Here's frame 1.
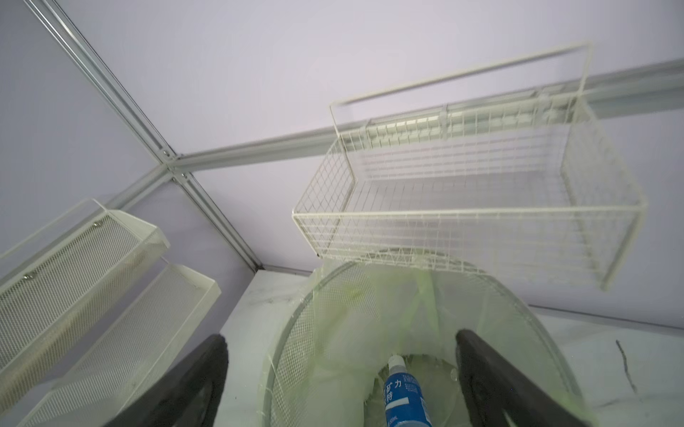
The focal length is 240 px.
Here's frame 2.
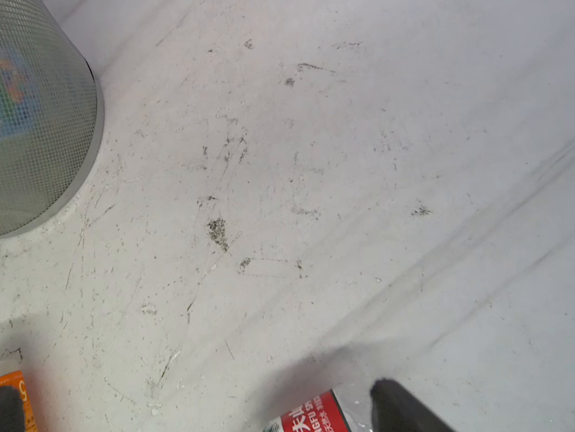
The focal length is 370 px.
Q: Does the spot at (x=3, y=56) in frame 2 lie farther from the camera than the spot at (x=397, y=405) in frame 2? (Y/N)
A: Y
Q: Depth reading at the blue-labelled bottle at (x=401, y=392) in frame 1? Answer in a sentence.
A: The scene depth at the blue-labelled bottle at (x=401, y=392) in frame 1 is 0.33 metres.
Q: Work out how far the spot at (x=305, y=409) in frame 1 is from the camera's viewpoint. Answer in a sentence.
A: The depth of the spot at (x=305, y=409) in frame 1 is 0.28 metres.
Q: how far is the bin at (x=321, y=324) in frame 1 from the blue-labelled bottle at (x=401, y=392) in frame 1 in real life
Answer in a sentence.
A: The distance from the blue-labelled bottle at (x=401, y=392) in frame 1 to the bin at (x=321, y=324) in frame 1 is 0.15 metres.
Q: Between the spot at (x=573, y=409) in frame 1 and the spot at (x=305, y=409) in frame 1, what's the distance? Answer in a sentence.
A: The Euclidean distance from the spot at (x=573, y=409) in frame 1 to the spot at (x=305, y=409) in frame 1 measures 0.24 metres.
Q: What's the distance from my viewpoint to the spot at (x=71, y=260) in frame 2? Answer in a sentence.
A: The spot at (x=71, y=260) in frame 2 is at a depth of 0.30 metres.
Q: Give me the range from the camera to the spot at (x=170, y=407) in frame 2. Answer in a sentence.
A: From the lens, the spot at (x=170, y=407) in frame 2 is about 0.28 metres away.
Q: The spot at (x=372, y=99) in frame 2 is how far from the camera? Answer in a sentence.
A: Measured from the camera, the spot at (x=372, y=99) in frame 2 is 0.33 metres away.
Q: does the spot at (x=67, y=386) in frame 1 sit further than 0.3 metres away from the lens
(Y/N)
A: Y
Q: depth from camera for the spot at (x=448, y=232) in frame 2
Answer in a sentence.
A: Looking through the camera, the spot at (x=448, y=232) in frame 2 is about 0.31 metres away.
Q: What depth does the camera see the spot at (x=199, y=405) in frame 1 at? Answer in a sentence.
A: The distance from the camera to the spot at (x=199, y=405) in frame 1 is 0.08 metres.
